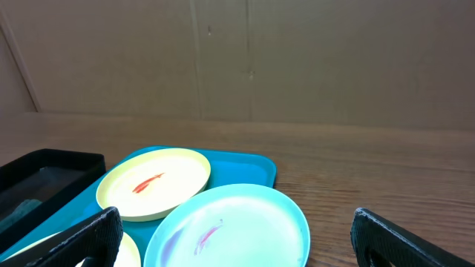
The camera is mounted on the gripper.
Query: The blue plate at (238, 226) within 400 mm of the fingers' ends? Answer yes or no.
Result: yes
